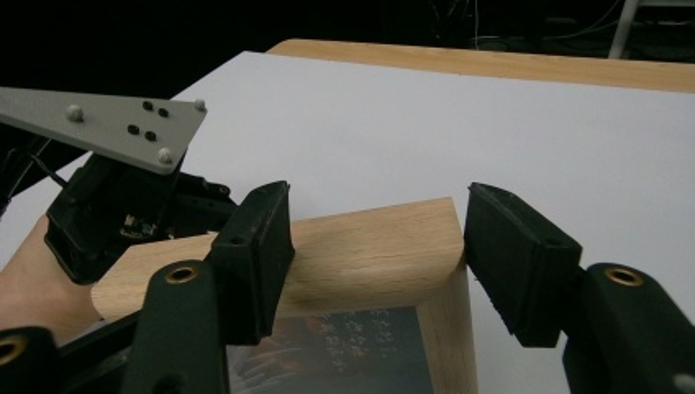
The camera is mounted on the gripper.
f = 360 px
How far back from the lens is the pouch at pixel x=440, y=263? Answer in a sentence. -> No pouch in view, so I can't say.
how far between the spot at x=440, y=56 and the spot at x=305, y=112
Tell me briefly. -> Looks like 20.7 cm.
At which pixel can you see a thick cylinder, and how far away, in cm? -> I don't see the thick cylinder anywhere in the frame.
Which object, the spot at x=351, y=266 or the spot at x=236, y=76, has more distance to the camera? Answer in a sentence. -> The spot at x=236, y=76 is the farther one.
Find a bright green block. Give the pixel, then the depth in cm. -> I don't see the bright green block anywhere in the frame.
